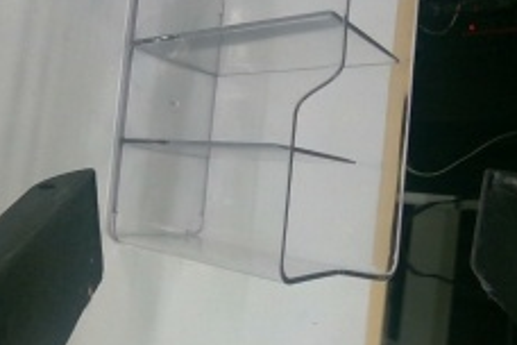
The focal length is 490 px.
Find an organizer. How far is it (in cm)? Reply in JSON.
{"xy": [255, 91], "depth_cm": 16.5}
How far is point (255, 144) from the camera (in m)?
0.158
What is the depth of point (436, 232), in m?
1.581
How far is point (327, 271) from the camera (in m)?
0.179
